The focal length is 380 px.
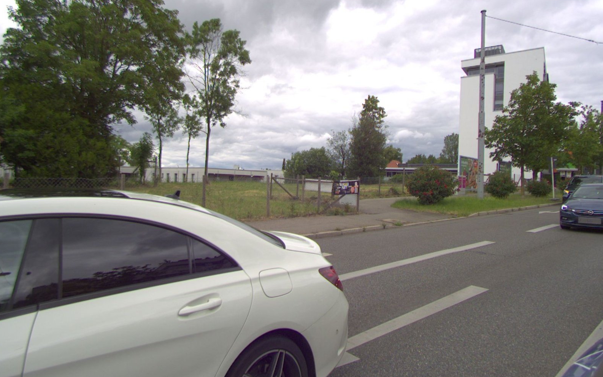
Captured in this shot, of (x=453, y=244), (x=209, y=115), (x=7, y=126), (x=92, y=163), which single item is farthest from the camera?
(x=209, y=115)

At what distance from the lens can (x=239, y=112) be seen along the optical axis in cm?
3376

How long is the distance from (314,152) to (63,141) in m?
38.4

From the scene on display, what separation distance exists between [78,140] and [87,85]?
3303 mm

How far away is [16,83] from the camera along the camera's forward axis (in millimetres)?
20357

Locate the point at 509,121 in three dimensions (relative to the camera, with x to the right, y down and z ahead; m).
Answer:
(14.29, -4.43, 26.61)

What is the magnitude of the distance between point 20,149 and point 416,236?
67.8ft

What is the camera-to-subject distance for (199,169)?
59.7 meters

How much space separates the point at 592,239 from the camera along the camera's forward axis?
983 cm

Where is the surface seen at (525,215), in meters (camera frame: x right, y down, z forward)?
(9.08, 1.06, 15.83)

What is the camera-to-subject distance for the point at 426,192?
17.8m

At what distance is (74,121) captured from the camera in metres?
21.8

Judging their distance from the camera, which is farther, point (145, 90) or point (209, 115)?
point (209, 115)

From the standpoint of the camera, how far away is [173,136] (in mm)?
39039

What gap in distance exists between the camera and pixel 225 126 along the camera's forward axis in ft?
106

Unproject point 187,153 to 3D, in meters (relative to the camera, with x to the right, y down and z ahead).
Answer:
(-12.20, -3.62, 39.86)

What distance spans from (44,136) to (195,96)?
21.4m

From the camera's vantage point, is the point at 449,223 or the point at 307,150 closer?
the point at 449,223

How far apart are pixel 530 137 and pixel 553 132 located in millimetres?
2657

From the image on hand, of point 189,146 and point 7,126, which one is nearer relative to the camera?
point 7,126

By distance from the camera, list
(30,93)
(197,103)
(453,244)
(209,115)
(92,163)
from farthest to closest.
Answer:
(197,103) > (209,115) > (92,163) > (30,93) > (453,244)

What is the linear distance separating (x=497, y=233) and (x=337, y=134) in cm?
5011

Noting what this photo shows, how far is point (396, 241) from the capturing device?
910cm
